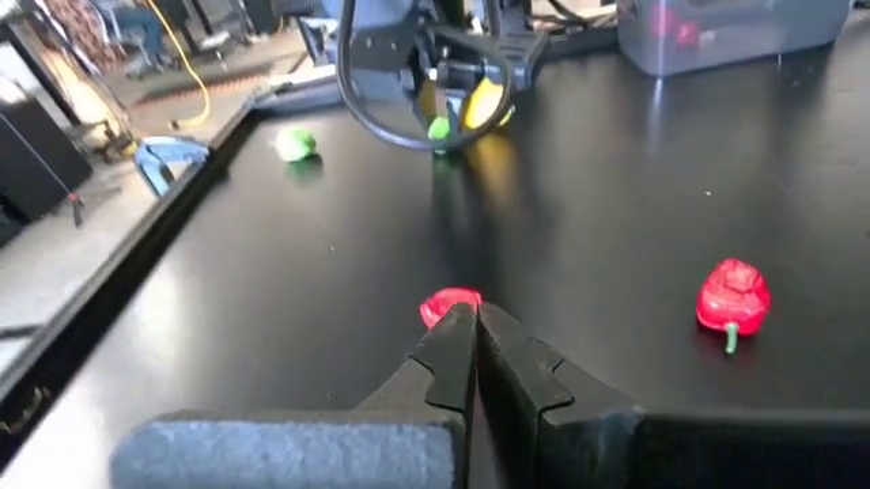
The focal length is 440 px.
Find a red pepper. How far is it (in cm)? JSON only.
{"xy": [736, 291], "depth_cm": 20.2}
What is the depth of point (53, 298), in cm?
194.2
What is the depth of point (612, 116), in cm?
40.0
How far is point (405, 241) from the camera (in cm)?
32.1
